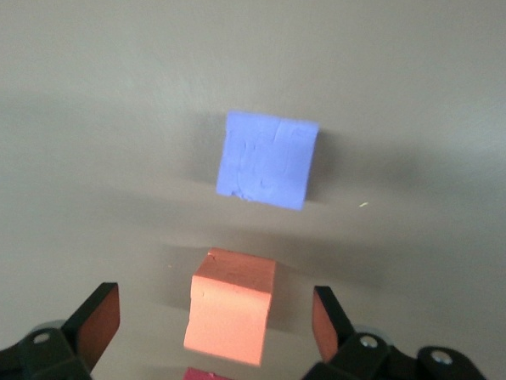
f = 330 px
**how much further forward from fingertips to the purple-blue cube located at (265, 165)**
6.8 cm

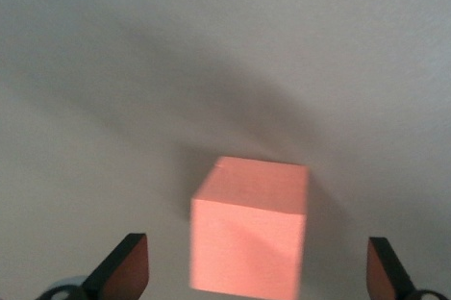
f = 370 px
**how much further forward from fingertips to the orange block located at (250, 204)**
2.4 cm

